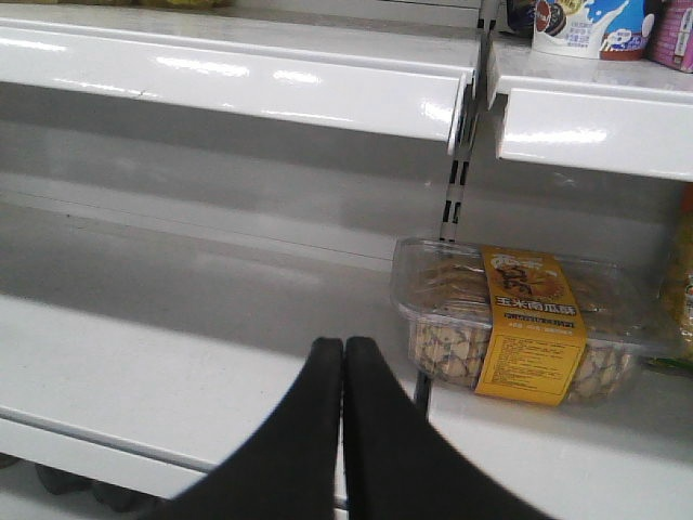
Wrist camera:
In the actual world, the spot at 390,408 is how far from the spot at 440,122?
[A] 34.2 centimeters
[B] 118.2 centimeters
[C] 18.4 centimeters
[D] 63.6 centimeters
[C] 18.4 centimeters
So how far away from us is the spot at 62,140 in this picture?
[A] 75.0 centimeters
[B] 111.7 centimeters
[A] 75.0 centimeters
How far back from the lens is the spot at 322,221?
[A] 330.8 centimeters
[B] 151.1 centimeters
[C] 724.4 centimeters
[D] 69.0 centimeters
[D] 69.0 centimeters
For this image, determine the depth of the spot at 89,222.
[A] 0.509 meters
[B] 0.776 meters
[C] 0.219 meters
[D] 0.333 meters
[B] 0.776 meters
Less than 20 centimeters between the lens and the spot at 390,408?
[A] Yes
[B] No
[A] Yes
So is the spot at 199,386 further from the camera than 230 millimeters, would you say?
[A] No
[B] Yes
[B] Yes
